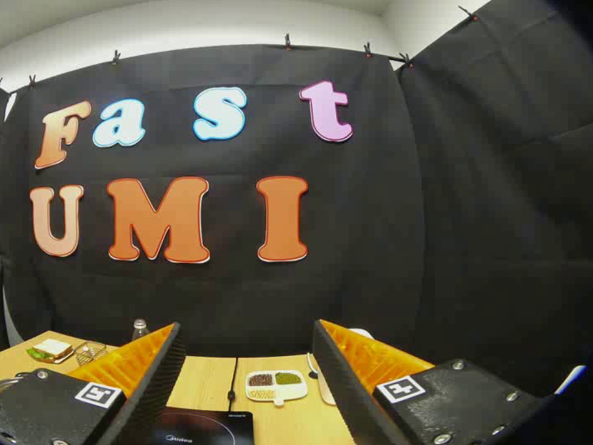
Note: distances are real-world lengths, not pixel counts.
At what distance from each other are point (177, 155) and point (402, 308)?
1.027 m

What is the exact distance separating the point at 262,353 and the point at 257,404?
0.328 metres

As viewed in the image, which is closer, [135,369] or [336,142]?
[135,369]

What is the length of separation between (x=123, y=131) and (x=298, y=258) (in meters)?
0.794

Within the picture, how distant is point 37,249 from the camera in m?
0.633

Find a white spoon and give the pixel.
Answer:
(322, 386)

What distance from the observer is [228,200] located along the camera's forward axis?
0.817 metres

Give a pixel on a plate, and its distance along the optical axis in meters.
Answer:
[64,358], 0.462 meters

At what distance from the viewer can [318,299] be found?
0.858 meters

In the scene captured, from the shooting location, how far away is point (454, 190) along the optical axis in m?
0.867

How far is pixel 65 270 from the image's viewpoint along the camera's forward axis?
2.180 feet

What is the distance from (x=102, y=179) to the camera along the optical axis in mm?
722

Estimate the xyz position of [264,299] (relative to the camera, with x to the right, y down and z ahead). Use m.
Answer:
(-0.096, 0.283, 0.821)

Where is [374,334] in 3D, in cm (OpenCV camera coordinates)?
(31.4, 47.4, 89.6)

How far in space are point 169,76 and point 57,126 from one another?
0.522 m

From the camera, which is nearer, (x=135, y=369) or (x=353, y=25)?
(x=135, y=369)

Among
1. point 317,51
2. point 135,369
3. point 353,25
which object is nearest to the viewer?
point 135,369

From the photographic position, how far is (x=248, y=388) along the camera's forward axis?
539 mm

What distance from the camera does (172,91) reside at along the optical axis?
797 mm
